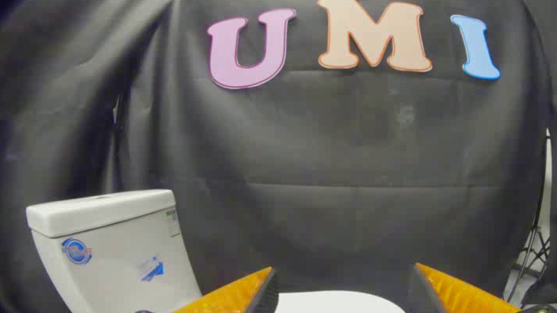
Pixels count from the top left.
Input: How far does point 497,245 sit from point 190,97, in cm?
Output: roughly 123.0 cm
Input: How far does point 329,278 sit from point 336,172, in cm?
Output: roughly 37.9 cm
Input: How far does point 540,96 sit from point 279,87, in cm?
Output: roughly 104.8 cm
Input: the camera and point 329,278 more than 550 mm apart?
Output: Yep
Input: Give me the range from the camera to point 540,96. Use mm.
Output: The camera is 606 mm from point 540,96.
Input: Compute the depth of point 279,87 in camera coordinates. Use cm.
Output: Roughly 79.4 cm from the viewpoint.
